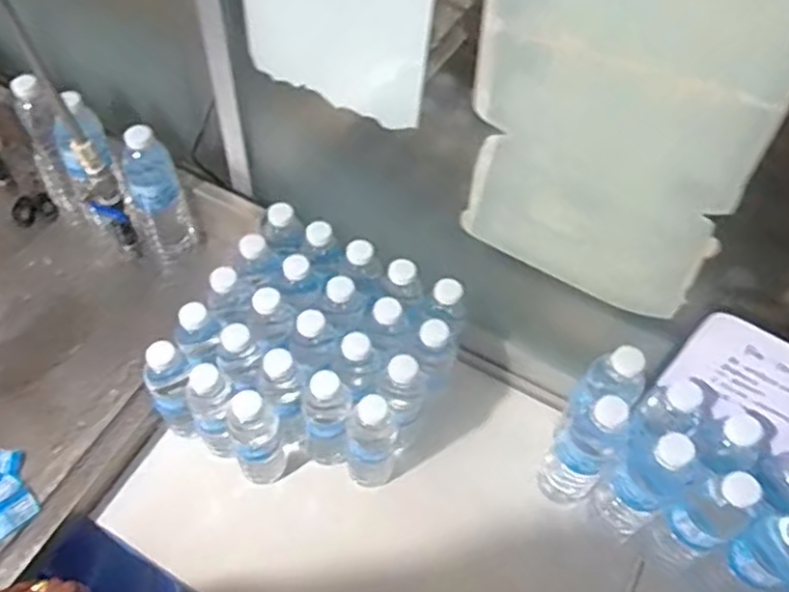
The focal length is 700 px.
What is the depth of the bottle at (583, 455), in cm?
76.9
